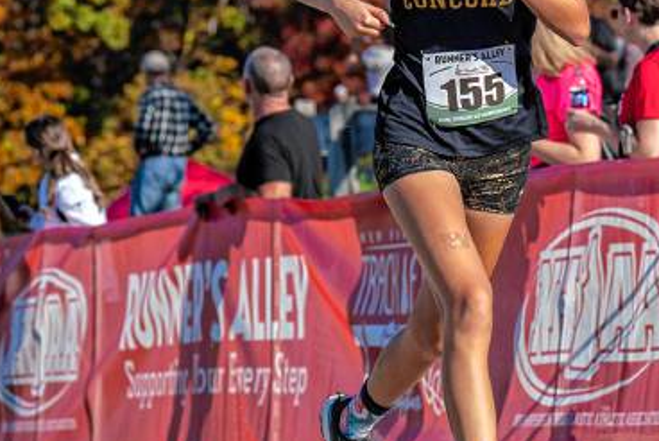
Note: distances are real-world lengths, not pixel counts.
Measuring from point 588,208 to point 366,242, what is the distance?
162cm

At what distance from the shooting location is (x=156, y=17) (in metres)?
52.6

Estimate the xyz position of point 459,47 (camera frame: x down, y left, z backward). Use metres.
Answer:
(-0.47, -0.35, -7.06)

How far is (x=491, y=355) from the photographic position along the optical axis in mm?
10212

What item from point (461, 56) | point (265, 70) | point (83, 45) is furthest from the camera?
point (83, 45)

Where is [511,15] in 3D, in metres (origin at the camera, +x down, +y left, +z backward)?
(-0.56, -0.50, -7.09)

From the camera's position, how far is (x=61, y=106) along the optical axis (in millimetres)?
50504

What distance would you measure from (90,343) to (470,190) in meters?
6.57

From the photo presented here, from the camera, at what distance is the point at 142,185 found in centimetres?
1406

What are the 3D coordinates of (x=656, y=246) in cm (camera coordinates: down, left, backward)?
(10, -121, -950)

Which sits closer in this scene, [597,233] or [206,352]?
[597,233]

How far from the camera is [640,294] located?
955 cm

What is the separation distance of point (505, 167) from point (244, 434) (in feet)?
16.4

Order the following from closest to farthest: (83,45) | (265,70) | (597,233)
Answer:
(597,233) → (265,70) → (83,45)

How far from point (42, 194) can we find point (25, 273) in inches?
35.0

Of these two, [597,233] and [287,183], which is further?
[287,183]

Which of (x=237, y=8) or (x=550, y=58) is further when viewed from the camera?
(x=237, y=8)

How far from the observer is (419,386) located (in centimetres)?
1079

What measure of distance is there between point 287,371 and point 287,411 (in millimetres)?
178

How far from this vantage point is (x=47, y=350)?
550 inches

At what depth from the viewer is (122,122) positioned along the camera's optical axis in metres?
51.0

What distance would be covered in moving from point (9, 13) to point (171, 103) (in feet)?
124

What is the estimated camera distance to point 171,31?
53.1 meters
